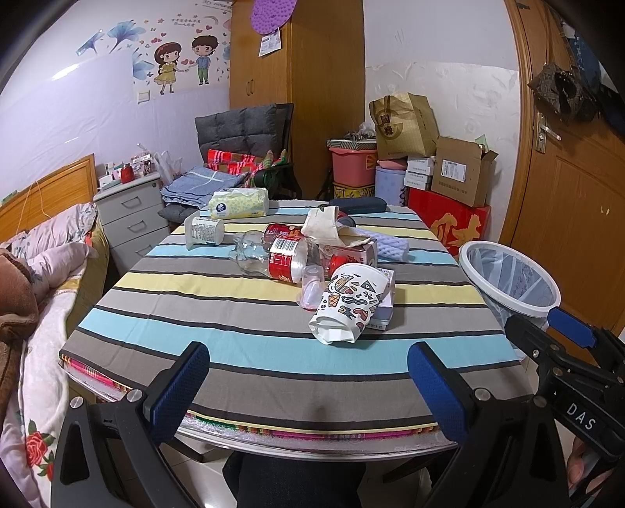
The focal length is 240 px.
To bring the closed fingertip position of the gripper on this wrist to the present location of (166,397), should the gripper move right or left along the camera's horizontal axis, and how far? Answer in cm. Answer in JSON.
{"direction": "left", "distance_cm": 5.1}

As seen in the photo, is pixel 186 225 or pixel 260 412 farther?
pixel 186 225

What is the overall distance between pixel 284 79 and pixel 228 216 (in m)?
0.859

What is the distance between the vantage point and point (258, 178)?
0.765 m

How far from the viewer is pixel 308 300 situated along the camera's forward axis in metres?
0.267

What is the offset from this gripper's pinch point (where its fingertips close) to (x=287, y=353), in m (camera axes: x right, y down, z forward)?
(-0.020, 0.040, 0.089)

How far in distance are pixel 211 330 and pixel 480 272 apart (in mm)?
542

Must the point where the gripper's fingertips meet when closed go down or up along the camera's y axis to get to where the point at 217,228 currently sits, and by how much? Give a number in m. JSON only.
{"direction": "up", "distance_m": 0.115}

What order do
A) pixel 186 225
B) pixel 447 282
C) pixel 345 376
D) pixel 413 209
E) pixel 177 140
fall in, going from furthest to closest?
pixel 177 140 > pixel 413 209 > pixel 186 225 > pixel 447 282 > pixel 345 376

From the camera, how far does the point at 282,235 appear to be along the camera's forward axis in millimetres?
306

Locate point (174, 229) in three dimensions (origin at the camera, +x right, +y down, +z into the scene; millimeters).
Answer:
(-735, -244, 1144)

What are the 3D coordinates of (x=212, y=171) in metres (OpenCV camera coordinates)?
(-0.433, -0.462, 0.946)

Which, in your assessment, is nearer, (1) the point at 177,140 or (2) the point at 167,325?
(2) the point at 167,325

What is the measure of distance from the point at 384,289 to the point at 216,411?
195mm

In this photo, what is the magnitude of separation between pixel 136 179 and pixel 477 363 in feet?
4.791

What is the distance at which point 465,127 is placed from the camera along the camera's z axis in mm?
786

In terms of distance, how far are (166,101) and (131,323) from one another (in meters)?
1.649

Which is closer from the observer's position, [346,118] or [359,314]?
[359,314]

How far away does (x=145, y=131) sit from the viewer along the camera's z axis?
1.078 metres

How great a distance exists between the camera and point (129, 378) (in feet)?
0.574

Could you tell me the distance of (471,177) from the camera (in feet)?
2.419

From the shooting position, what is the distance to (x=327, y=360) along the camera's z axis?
0.215m

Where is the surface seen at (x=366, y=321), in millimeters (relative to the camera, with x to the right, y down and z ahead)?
(53, 44, 217)

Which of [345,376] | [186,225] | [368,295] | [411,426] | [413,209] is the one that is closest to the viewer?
[411,426]

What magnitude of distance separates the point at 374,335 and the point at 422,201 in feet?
3.160

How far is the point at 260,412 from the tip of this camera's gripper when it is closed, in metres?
0.092

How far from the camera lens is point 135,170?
0.987 metres
